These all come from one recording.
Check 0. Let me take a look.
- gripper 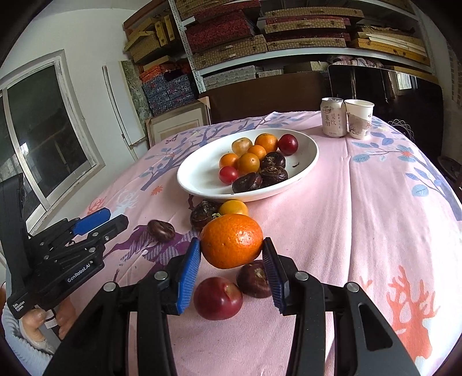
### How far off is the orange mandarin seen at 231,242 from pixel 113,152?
150.6 centimetres

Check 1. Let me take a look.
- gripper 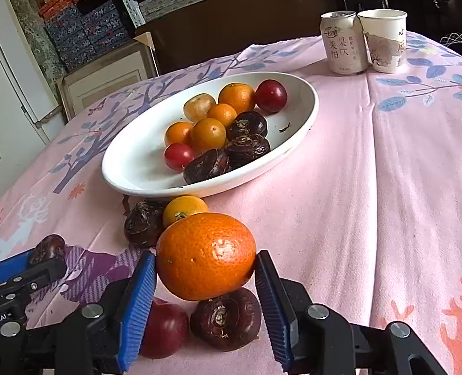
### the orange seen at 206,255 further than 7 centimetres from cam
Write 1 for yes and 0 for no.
1

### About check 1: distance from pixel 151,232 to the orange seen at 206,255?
12.8 centimetres

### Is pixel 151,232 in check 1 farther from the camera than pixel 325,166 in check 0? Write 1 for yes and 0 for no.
0

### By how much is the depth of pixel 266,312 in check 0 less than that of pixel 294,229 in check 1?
7.5 centimetres

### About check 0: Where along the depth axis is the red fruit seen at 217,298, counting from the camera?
11.8 centimetres

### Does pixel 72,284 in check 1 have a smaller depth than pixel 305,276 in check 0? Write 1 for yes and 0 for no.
0

